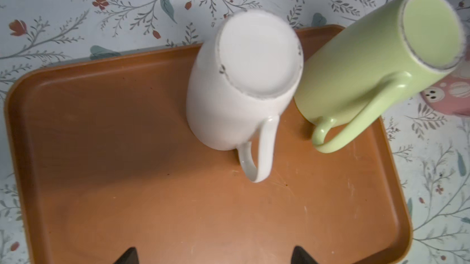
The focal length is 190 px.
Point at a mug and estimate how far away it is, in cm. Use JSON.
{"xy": [401, 48], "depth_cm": 12.3}
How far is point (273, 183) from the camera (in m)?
0.21
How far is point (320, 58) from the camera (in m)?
0.18
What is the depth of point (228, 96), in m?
0.11
